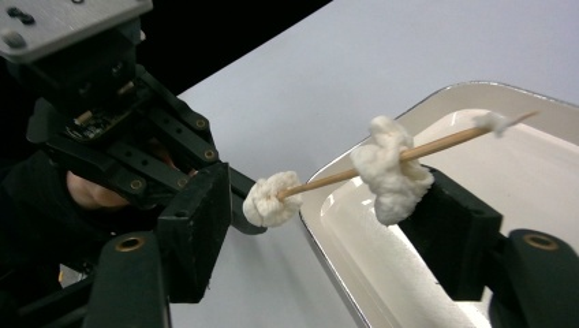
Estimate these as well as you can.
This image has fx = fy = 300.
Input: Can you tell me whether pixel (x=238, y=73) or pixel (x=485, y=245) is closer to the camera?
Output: pixel (x=485, y=245)
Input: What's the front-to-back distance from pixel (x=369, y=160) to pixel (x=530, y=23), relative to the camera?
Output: roughly 163 mm
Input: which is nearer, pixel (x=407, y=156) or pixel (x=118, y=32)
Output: pixel (x=407, y=156)
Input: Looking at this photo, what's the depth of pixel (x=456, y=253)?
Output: roughly 72 mm
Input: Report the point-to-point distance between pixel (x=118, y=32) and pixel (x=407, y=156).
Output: roughly 142 mm
